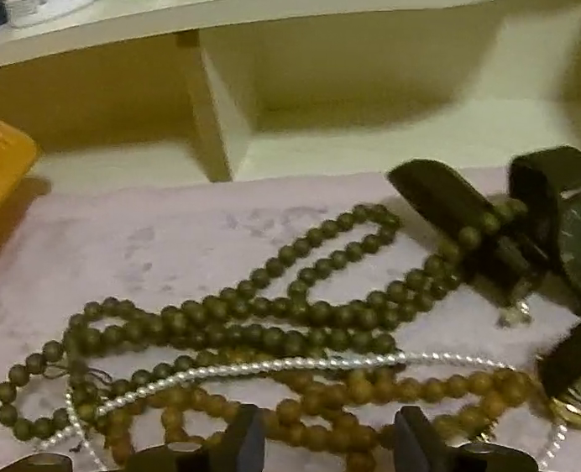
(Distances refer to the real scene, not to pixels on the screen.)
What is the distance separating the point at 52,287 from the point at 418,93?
0.793 feet

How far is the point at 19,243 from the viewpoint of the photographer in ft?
1.020

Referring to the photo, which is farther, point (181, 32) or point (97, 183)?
point (97, 183)

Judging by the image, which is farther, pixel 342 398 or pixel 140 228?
pixel 140 228

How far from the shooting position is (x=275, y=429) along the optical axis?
0.623 ft

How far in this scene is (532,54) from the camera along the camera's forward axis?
34.7 centimetres

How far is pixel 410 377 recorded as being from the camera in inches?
7.82

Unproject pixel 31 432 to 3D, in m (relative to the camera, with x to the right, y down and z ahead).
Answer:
(-0.093, 0.069, 0.202)

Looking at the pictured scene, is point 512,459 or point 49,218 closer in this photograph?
point 512,459

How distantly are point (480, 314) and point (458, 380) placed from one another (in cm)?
3.5

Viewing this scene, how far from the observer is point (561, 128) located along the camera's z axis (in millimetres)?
331

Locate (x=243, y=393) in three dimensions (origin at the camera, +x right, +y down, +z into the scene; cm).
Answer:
(-1.6, 5.3, 20.7)

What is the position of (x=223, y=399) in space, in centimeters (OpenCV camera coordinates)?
(-2.3, 5.4, 20.3)

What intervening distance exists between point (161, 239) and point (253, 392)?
110 millimetres

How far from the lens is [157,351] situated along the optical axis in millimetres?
231

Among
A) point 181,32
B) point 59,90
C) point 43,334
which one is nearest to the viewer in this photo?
point 43,334

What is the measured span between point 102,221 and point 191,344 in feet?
0.375

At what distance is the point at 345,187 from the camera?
30.1 centimetres

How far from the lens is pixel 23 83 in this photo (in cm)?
40.2

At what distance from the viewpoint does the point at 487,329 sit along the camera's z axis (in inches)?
8.31

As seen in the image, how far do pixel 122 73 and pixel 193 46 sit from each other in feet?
0.418

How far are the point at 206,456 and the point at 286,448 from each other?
0.331 ft

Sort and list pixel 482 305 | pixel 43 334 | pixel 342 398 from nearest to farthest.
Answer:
pixel 342 398 < pixel 482 305 < pixel 43 334
